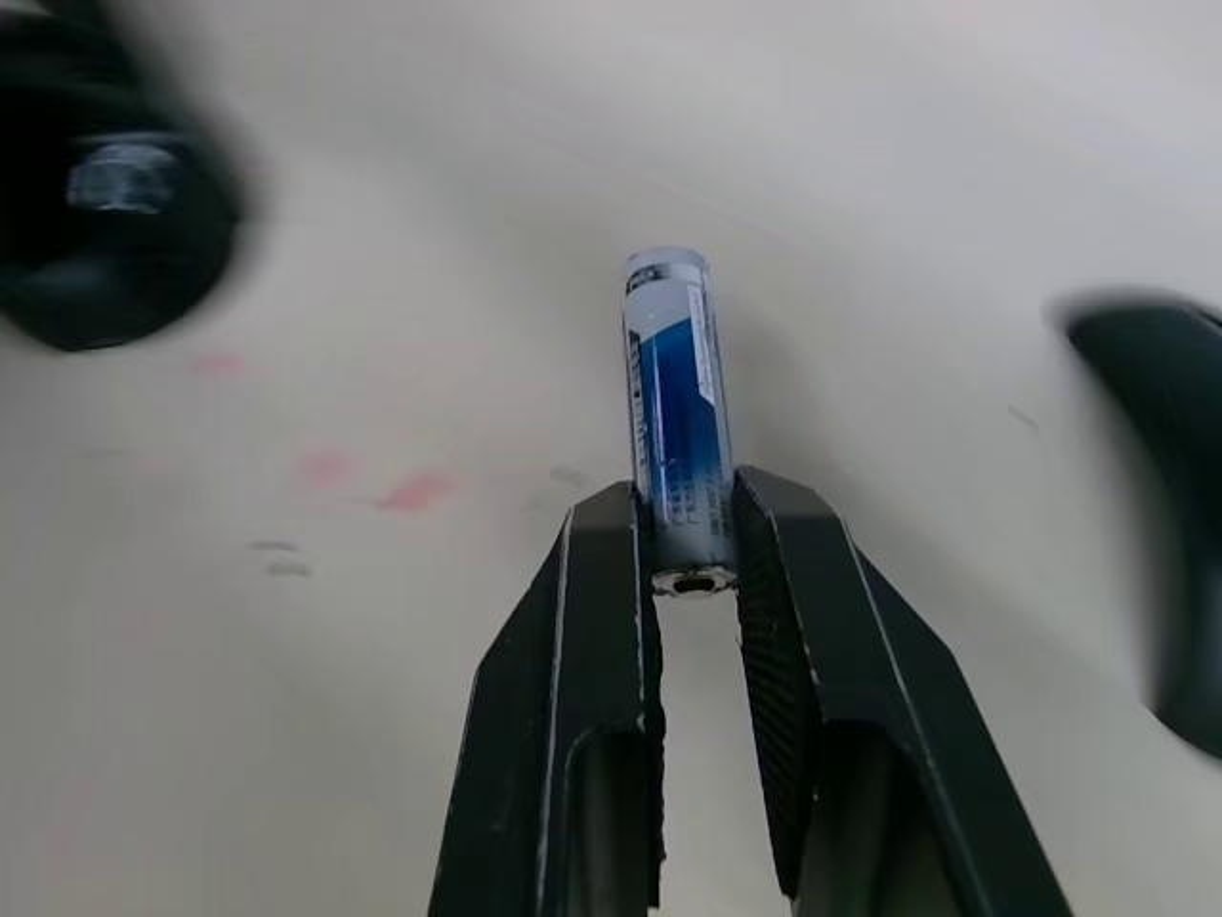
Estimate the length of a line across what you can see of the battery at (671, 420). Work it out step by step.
Real size ≈ 1.2 cm
Edge pixels: (632, 423), (724, 417)
Size in pixels = √((724 - 632)² + (423 - 417)²) = 92 px
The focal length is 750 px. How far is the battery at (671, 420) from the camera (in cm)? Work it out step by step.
Distance = focal length · real size / size in pixels = 750 · 1.2 / 92 = 9.8 cm
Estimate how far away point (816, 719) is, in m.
0.060
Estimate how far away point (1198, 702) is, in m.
0.146
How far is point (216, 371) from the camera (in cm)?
16.9
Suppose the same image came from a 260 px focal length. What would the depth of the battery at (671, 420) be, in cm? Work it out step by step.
Distance = focal length · real size / size in pixels = 260 · 1.2 / 92 = 3.4 cm
